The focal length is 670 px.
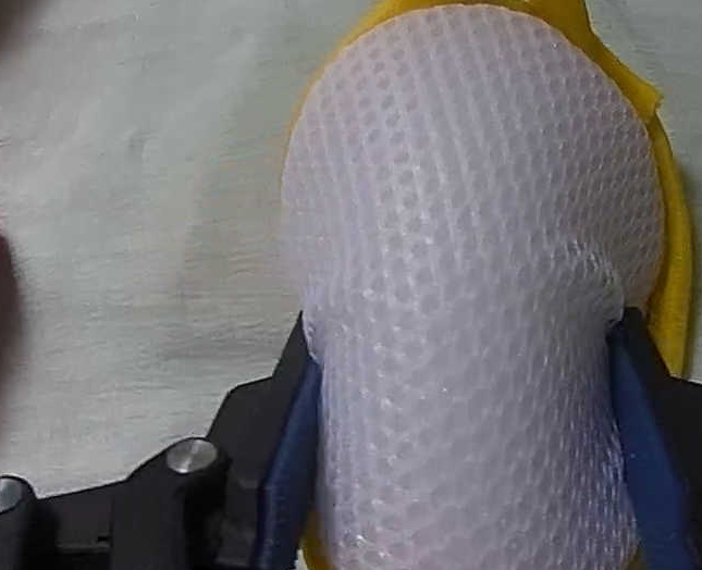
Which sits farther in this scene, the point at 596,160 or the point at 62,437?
the point at 62,437

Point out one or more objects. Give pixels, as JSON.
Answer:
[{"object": "white mesh sponge", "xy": [476, 222]}]

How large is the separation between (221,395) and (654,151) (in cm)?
9.7

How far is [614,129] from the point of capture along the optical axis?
0.100 meters

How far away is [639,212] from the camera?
103 millimetres

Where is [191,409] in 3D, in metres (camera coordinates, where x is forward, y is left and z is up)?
(0.131, 0.032, -0.026)

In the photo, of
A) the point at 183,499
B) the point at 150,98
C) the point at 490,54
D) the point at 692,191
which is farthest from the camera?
the point at 150,98

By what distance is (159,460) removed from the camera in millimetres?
85

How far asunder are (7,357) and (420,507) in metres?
0.105

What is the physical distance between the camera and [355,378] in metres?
0.095

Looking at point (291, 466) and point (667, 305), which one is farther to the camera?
point (667, 305)

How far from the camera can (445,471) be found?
86 millimetres

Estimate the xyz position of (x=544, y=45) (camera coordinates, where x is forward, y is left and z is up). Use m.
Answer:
(0.100, -0.031, 0.039)

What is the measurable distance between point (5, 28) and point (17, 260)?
7.8 cm

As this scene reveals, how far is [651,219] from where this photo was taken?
10.6cm

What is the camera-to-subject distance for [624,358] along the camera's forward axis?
0.093 meters

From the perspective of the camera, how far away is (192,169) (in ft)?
0.484

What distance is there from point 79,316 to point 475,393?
94 millimetres
